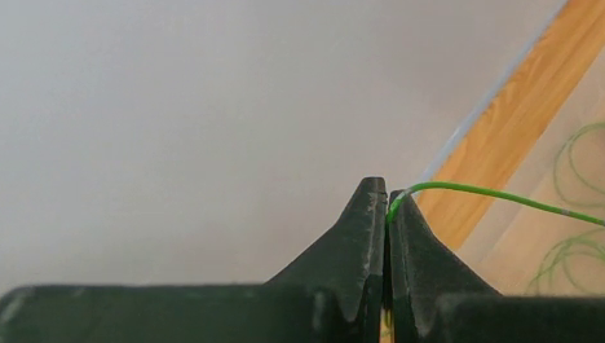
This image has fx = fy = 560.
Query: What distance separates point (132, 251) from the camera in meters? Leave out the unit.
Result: 0.549
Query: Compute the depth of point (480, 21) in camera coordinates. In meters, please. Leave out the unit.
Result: 0.601
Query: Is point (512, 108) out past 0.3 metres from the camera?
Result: Yes.
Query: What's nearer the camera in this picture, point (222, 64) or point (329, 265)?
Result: point (329, 265)
